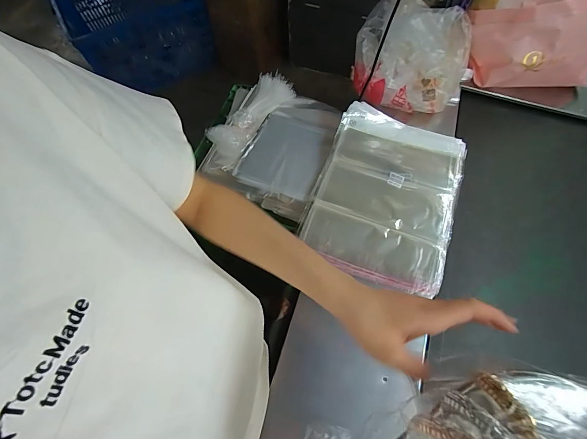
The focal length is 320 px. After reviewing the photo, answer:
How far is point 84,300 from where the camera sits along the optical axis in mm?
202

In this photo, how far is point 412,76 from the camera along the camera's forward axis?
65.6 centimetres

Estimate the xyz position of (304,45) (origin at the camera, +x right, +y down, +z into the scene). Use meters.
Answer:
(0.064, -0.928, 1.658)

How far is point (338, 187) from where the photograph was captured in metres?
0.673

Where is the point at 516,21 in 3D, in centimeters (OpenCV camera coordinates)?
(48.1, -42.9, 64.1)

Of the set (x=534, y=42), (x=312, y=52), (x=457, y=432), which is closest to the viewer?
(x=457, y=432)

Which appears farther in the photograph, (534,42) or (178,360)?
(534,42)

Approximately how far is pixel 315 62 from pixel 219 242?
1.600 m

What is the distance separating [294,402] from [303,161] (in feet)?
1.882

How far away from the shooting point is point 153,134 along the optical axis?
30.4cm

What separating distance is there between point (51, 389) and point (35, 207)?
10.0 centimetres

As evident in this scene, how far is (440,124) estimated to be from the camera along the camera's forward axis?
2.569ft

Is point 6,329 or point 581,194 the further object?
point 581,194

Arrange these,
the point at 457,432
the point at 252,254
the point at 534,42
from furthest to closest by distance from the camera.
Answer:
the point at 534,42 → the point at 252,254 → the point at 457,432

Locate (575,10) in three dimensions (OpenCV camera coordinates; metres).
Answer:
(0.567, -0.420, 0.586)

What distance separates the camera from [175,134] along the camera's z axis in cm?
33.5

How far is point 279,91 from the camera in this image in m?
0.837

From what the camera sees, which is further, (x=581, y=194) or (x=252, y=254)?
(x=581, y=194)

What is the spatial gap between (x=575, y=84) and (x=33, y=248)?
106.4 cm

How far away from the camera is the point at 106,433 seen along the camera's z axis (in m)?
0.212

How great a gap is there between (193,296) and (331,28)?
1658 mm

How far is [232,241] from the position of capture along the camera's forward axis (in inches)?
14.47

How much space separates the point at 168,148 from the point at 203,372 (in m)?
0.214
